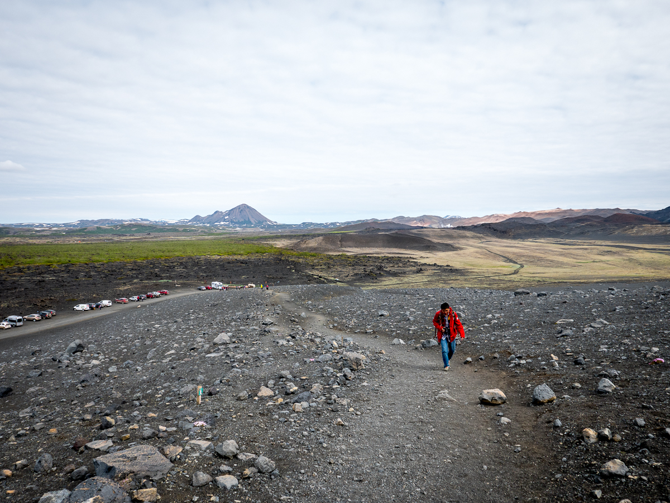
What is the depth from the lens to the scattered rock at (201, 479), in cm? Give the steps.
Edge pixels: (191, 479), (212, 479)
Actual size across the line of sight ≈ 34.8 cm
Size in the image = 212 − 191 = 21 px
Focal length ≈ 310 px
Distance = focal length × actual size ÷ size in the image = 310 × 34.8 ÷ 21 = 513.7 cm
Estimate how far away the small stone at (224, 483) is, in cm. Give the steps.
Edge pixels: (214, 480), (238, 483)
Actual size across the line of sight ≈ 41.8 cm
Size in the image = √((238 − 214)² + (483 − 480)²) = 24 px
Distance = focal length × actual size ÷ size in the image = 310 × 41.8 ÷ 24 = 539.9 cm
